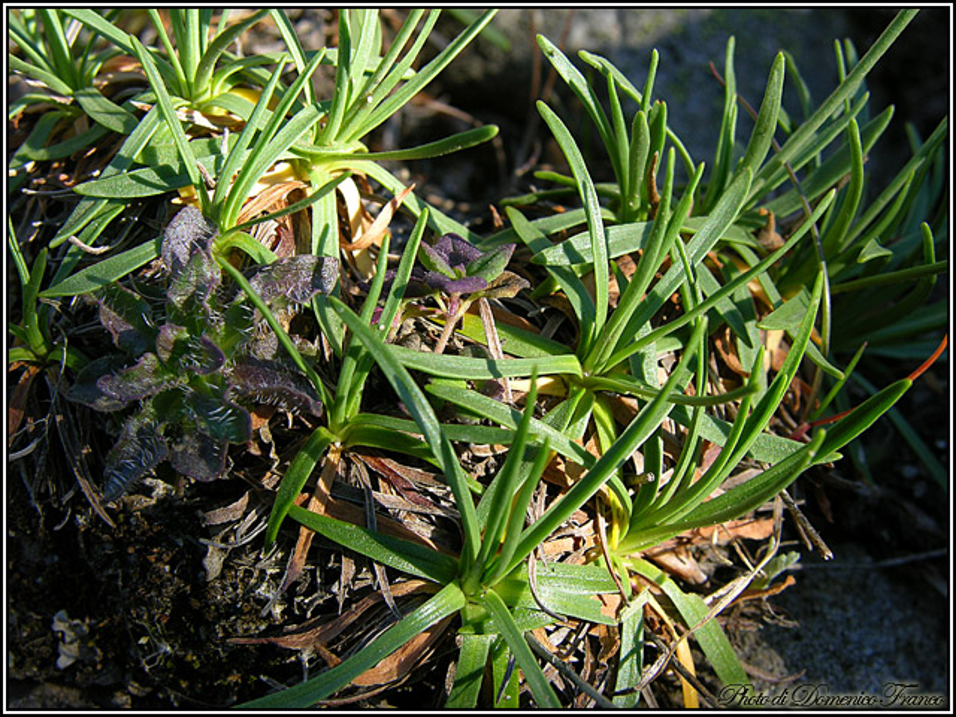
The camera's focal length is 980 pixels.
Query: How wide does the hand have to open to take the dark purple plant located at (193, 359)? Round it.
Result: Looks like 7 centimeters.
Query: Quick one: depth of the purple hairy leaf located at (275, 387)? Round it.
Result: 20 centimeters, roughly.
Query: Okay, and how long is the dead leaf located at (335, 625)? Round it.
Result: 4 centimeters.
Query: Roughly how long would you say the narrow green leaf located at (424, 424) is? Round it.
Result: I'd guess 6 centimeters.
